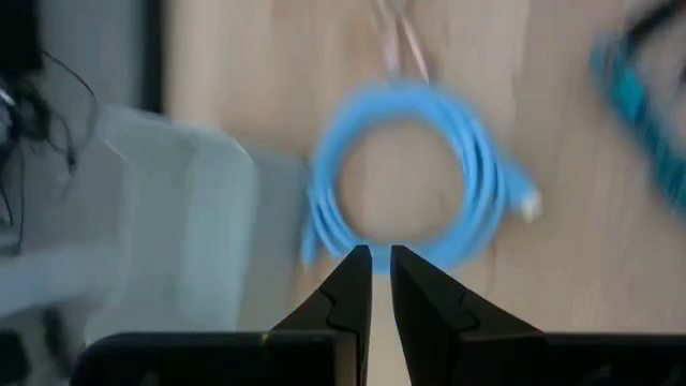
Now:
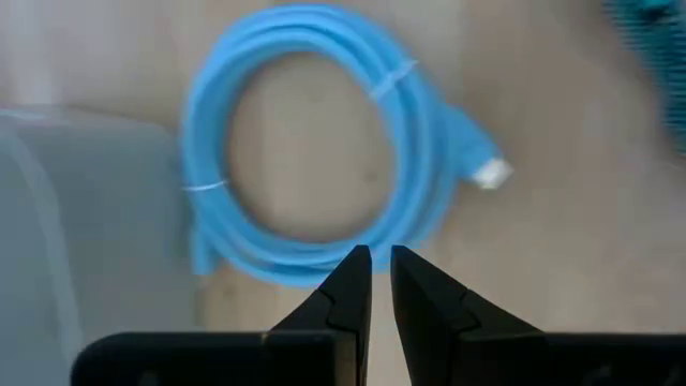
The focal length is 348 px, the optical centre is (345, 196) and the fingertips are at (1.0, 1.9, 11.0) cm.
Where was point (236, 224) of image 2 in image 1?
[336, 224]
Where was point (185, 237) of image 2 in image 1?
[299, 232]
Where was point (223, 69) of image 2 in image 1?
[349, 125]
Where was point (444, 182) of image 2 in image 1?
[497, 206]
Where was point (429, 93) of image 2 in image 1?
[493, 146]
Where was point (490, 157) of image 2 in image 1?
[531, 192]
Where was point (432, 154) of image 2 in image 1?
[491, 185]
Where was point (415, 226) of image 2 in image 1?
[476, 235]
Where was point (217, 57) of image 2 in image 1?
[345, 114]
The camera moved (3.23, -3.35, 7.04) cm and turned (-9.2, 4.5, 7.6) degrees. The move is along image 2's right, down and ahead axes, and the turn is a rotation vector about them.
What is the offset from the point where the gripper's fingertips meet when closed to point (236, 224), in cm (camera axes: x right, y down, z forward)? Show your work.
Same point in image 1: (336, 224)
Lens distortion: small
Without the rotation = (336, 224) rotated by (9.2, -4.5, -7.6) degrees = (309, 171)
Shift in x = 309 - 236 = 73 px
Pixels from centre = 309 - 345 = -36 px
Depth = (focal length * move right - pixels from centre * move ahead) / shift = (348 * 3.23 - (-36) * 7.04) / 73 = (1124.04 - (-253.44)) / 73 = 1377.48 / 73 = 18.9 cm
Right of the camera = (x - centre x) * depth / focal length = (236 - 345) * 18.9 / 348 = -5.9 cm
Down from the camera = (y - centre y) * depth / focal length = (224 - 196) * 18.9 / 348 = 1.5 cm
Offset = (right, down, depth) - fingertips = (-5.9, 1.5, 18.9) - (1.0, 1.9, 11.0) = (-6.9, -0.4, 7.9) cm
Between the fingers? no
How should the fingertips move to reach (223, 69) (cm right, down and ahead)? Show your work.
Same point in image 1: (349, 125)
Lens distortion: small
Without the rotation = (349, 125) rotated by (9.2, -4.5, -7.6) degrees = (307, 66)
Shift in x = 307 - 223 = 84 px
Pixels from centre = 307 - 345 = -38 px
Depth = (focal length * move right - pixels from centre * move ahead) / shift = (348 * 3.23 - (-38) * 7.04) / 84 = (1124.04 - (-267.52)) / 84 = 1391.56 / 84 = 16.6 cm
Right of the camera = (x - centre x) * depth / focal length = (223 - 345) * 16.6 / 348 = -5.8 cm
Down from the camera = (y - centre y) * depth / focal length = (69 - 196) * 16.6 / 348 = -6.1 cm
Offset = (right, down, depth) - fingertips = (-5.8, -6.1, 16.6) - (1.0, 1.9, 11.0) = (-6.8, -8.0, 5.6) cm
Between the fingers? no
